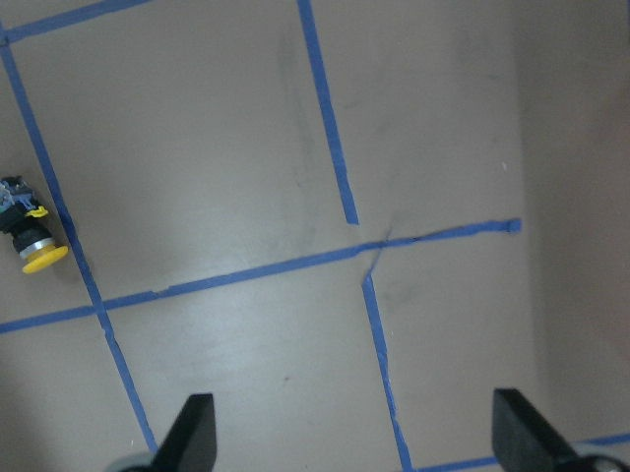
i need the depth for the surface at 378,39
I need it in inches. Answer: about 13.6 in
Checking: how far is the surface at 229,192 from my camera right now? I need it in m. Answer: about 0.382 m
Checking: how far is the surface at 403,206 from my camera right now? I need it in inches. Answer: about 14.9 in
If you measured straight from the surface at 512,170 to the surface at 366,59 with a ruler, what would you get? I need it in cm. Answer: about 14.5 cm
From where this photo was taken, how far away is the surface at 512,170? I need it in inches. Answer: about 14.4 in
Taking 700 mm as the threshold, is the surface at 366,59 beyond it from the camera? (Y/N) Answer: N
